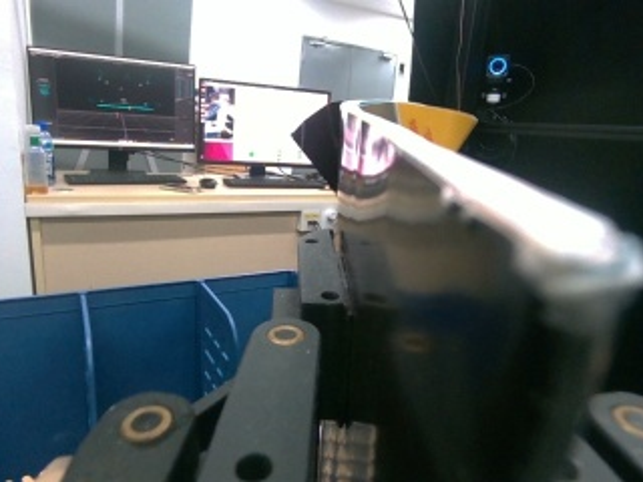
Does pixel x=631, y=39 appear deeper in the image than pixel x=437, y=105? No
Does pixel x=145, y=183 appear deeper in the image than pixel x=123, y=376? Yes
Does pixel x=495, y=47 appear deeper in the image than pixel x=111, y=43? No
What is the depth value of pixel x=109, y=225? 1.38 m or so.
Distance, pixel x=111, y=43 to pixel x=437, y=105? Just about 1.43 m.
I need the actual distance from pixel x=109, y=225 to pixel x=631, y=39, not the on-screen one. About 1.63 m, straight-line.
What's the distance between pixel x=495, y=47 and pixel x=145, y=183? Looks like 1.38 m.
